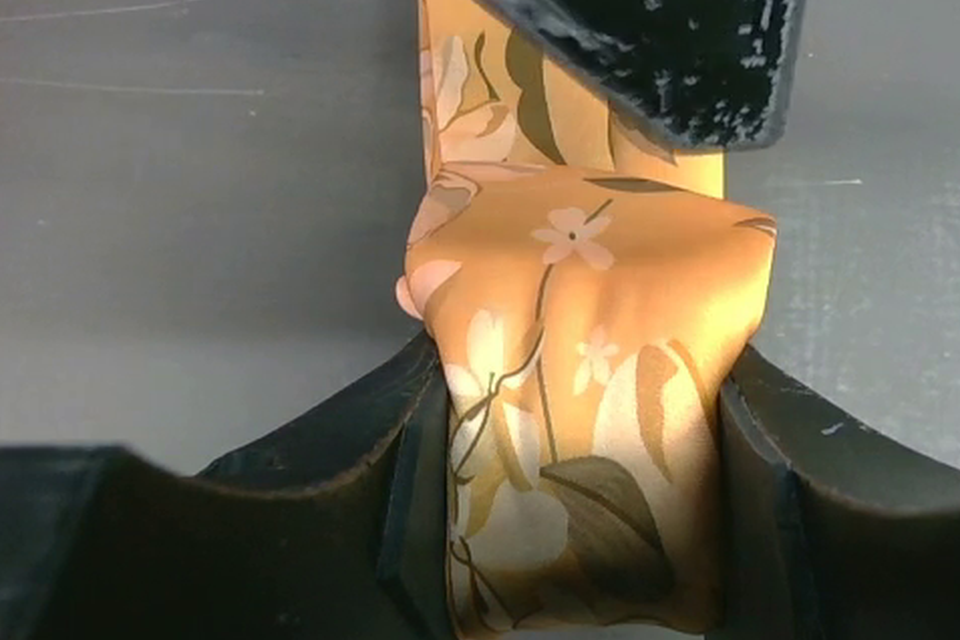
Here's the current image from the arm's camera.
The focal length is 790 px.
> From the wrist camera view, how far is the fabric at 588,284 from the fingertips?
Around 1.9 in
